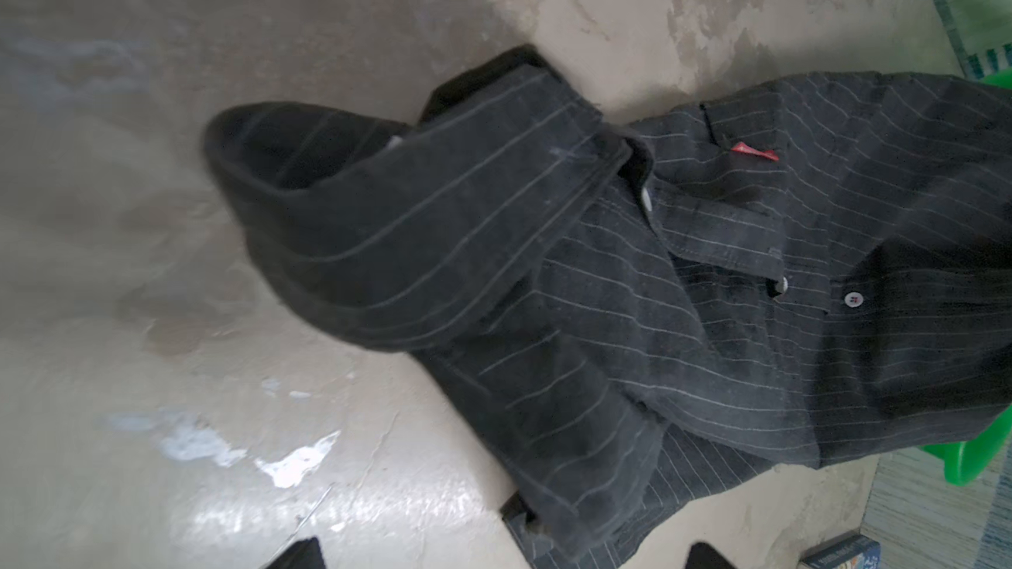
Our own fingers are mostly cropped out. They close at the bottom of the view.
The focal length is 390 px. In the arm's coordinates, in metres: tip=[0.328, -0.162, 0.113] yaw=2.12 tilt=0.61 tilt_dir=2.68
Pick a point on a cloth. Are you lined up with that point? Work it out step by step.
Cloth: at (673, 311)
Going straight down, the gripper lands at: (384, 429)
Error right in the image ≈ 0.118 m
Error up in the image ≈ 0.049 m
Image right, in the arm's axes = (cos(yaw), sin(yaw)) = (cos(2.12), sin(2.12)) = (-0.522, 0.853)
Image up, in the arm's axes = (-sin(yaw), cos(yaw)) = (-0.853, -0.522)
Move = error right × image right + error up × image up = 0.118 × (-0.522, 0.853) + 0.049 × (-0.853, -0.522) = (-0.103, 0.075) m
Target = tip + move = (0.328, -0.162) + (-0.103, 0.075) = (0.225, -0.087) m
Length of the move = √((-0.103)² + 0.075²) = 0.127 m
Lined up (within 0.02 m)? 0.127 ≥ 0.02, so no
